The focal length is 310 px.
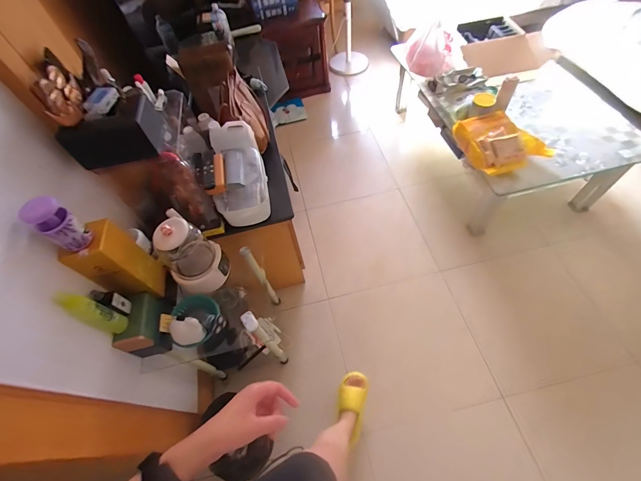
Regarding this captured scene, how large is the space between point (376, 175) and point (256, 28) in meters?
1.235

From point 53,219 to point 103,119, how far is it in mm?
296

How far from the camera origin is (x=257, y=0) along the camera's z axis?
201.2cm

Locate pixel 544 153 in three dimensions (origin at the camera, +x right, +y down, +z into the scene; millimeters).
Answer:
(950, -368, 1298)

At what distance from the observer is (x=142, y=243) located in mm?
922

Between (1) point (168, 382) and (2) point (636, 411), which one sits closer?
(1) point (168, 382)

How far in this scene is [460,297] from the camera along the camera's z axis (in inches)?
58.39

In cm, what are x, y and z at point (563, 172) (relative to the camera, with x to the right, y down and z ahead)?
(102.8, -28.8, 129.9)

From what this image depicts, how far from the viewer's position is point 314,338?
1387 mm

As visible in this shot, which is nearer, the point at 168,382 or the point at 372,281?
the point at 168,382

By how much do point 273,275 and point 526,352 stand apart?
45.73 inches

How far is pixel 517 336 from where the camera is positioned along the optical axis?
1393 mm

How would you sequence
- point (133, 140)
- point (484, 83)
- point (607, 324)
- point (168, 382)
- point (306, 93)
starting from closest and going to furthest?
point (133, 140) < point (168, 382) < point (607, 324) < point (484, 83) < point (306, 93)

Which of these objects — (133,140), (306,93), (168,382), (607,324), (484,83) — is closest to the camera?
(133,140)

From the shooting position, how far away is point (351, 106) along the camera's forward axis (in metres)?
2.646

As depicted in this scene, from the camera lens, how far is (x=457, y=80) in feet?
4.922

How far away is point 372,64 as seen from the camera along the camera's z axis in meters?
2.423

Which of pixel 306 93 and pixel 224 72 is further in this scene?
pixel 306 93

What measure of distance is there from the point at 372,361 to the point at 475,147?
3.404 ft

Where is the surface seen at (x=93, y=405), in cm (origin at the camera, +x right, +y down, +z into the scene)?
(-51.3, 37.5, 69.5)

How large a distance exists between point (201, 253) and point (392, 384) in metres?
0.930

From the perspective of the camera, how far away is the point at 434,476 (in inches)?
44.11

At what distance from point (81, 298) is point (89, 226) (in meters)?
0.171
